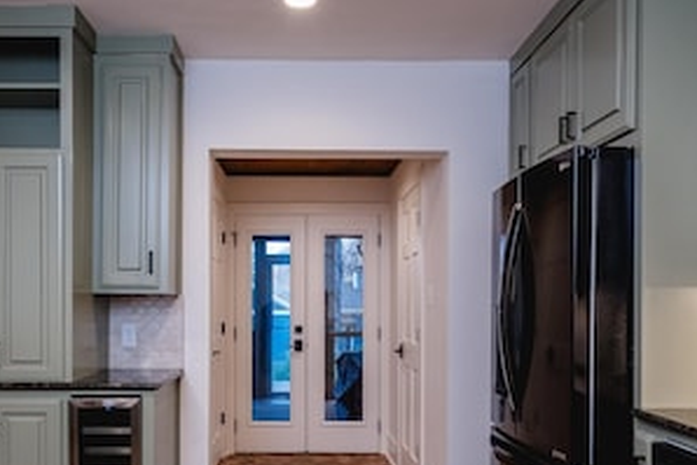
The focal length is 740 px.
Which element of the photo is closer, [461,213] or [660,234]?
[660,234]

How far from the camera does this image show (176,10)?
3266 millimetres

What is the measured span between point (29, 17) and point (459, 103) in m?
2.12

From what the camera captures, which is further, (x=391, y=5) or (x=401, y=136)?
(x=401, y=136)

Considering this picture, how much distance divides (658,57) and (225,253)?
12.6 feet

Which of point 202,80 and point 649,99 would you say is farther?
point 202,80

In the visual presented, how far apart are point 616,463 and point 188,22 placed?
2.53m

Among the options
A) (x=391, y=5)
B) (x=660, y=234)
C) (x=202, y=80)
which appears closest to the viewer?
(x=660, y=234)

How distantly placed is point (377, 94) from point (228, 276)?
2398 mm

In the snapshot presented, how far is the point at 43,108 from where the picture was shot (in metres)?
3.60

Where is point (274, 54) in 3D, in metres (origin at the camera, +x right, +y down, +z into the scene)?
(-0.39, -0.90, 3.83)

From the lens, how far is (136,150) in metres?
3.56

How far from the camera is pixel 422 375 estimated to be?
434 centimetres

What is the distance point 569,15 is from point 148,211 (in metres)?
2.05

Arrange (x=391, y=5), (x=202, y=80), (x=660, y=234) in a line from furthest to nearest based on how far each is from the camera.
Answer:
(x=202, y=80), (x=391, y=5), (x=660, y=234)

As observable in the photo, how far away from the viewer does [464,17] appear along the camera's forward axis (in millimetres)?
3394

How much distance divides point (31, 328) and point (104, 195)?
759mm

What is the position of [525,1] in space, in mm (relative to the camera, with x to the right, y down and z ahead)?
(725, -958, 3245)

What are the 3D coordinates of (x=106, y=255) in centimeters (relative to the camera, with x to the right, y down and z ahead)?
(-119, 12, 352)

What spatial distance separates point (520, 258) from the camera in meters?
2.88

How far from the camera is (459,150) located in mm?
3925

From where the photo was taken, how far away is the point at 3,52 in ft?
11.6

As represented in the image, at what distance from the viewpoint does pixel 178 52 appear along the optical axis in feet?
12.2
